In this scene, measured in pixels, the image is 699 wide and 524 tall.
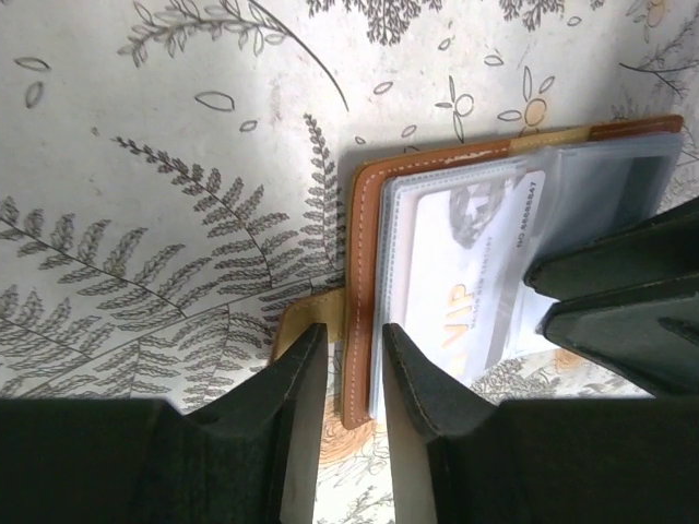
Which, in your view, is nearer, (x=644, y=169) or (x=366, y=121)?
(x=366, y=121)

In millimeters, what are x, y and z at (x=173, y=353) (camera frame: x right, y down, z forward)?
(-49, 25, 130)

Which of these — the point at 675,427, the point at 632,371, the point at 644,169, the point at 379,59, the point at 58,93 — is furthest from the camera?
the point at 644,169

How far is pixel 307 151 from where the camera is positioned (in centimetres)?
12.2

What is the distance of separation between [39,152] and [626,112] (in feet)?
0.625

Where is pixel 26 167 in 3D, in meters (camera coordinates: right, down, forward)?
(-0.064, -0.019, 0.095)

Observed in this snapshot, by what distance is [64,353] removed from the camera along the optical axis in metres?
0.116

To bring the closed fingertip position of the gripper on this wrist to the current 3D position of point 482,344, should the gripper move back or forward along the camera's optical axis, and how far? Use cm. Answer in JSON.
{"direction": "forward", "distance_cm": 3.5}

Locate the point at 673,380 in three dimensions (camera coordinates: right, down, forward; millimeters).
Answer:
(110, 40, 154)

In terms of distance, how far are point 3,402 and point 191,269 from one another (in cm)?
8.9

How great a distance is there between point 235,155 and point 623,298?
124mm

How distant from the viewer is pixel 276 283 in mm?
136

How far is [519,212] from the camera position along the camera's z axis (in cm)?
15.7

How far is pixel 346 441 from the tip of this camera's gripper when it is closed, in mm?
65

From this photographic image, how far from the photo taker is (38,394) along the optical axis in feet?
0.385

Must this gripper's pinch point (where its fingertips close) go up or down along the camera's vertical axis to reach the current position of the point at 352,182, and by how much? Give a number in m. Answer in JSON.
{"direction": "up", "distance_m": 0.042}

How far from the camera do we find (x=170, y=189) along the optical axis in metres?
0.110

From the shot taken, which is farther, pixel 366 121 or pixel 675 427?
pixel 366 121

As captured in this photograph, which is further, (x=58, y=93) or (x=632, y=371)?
(x=632, y=371)

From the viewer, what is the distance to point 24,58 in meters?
0.087

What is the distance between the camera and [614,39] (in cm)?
15.6

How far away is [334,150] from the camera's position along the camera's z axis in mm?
125

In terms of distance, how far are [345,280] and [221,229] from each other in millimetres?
44

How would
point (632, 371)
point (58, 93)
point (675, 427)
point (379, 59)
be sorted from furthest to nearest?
point (632, 371) → point (379, 59) → point (58, 93) → point (675, 427)

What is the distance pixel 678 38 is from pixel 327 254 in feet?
0.515

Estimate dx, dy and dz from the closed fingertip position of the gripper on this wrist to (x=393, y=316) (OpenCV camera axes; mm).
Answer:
(12, -3, 2)
